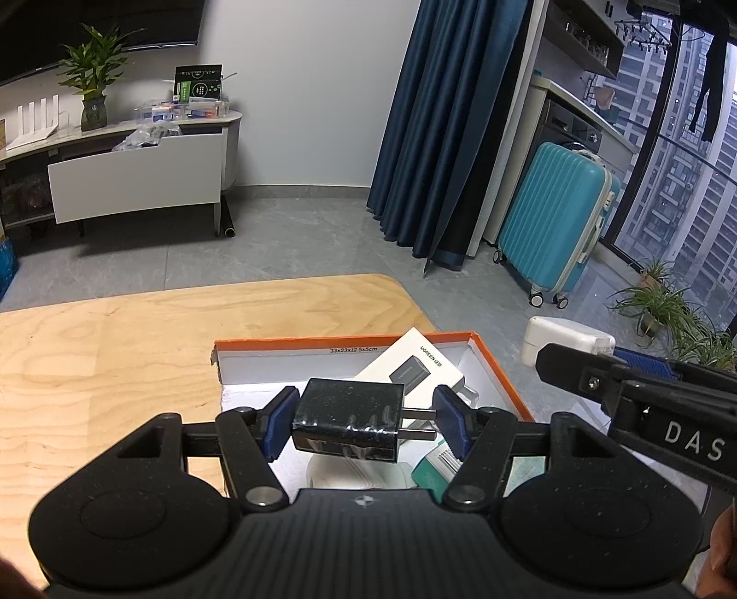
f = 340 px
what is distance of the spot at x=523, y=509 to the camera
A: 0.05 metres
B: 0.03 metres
A
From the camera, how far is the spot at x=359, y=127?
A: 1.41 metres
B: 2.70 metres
A
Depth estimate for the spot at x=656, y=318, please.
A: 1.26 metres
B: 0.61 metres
A
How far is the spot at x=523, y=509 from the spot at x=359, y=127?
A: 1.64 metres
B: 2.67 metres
A
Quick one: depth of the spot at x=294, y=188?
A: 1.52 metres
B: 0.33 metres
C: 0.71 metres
A
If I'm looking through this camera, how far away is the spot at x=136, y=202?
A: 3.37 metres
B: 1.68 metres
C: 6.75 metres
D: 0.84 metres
D
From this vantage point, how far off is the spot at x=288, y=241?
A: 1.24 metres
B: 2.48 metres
A
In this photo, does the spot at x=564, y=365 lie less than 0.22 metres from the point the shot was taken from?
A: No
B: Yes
B
